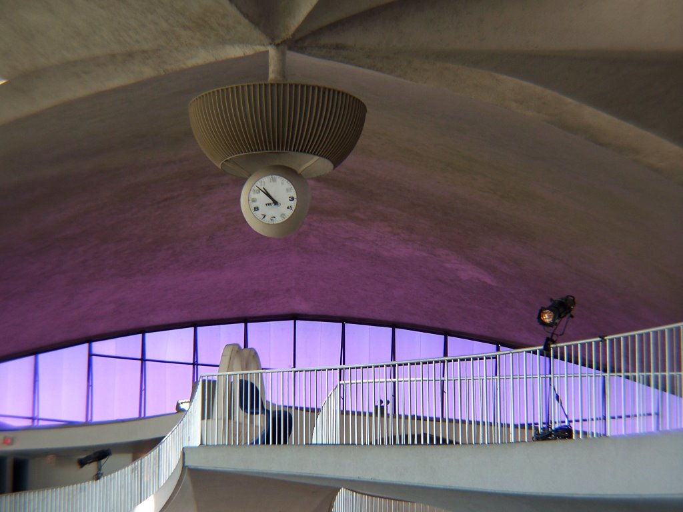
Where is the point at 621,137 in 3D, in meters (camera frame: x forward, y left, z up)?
(13.90, -4.16, 1.77)

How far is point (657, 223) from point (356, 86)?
621 cm

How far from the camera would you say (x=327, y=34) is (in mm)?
13367

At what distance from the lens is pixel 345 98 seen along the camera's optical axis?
43.2 feet

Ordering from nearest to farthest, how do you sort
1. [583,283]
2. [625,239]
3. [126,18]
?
[126,18] < [625,239] < [583,283]

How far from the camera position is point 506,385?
20.6 m

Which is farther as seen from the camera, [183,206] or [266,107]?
[183,206]

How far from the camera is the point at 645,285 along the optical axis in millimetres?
20422

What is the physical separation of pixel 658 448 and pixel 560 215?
35.1 ft

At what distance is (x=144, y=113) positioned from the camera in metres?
17.2

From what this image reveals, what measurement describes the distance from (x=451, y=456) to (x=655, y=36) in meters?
6.32

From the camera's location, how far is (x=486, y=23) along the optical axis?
1295cm

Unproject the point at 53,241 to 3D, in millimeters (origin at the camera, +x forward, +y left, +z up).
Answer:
(22344, 6892, 359)

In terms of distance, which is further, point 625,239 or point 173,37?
point 625,239

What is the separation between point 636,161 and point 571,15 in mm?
2901

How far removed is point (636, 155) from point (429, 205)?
803 cm

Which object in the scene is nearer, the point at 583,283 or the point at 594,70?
the point at 594,70

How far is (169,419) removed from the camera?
26125mm

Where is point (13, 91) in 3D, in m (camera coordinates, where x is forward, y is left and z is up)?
(14.05, 4.92, 2.48)

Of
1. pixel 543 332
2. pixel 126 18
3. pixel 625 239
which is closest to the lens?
pixel 126 18

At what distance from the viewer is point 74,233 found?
73.4 ft

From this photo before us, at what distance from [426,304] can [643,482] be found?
18799 mm

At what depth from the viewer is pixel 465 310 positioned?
27844mm
